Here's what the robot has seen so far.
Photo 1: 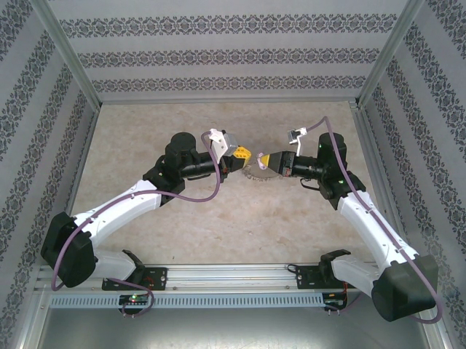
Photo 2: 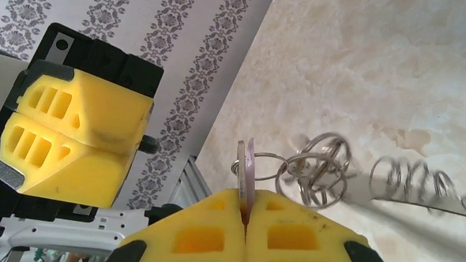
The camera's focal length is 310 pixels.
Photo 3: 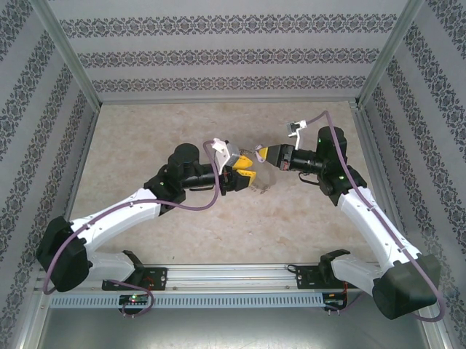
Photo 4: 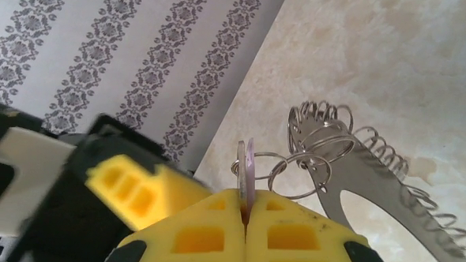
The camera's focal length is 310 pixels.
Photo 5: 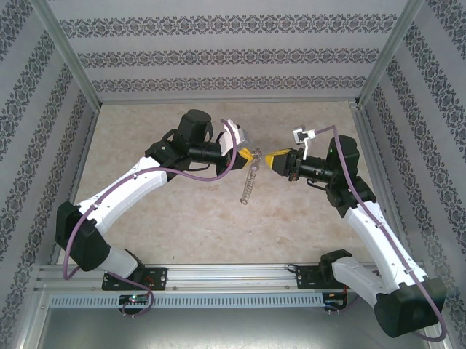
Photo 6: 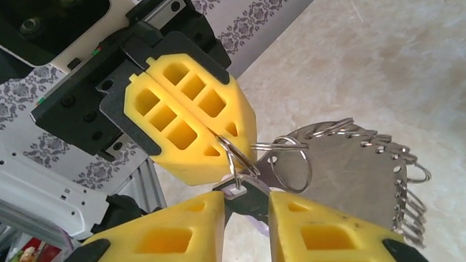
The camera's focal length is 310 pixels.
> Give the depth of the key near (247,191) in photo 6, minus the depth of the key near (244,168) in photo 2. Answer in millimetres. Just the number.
42
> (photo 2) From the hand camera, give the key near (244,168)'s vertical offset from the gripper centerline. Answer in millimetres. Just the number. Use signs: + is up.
+18
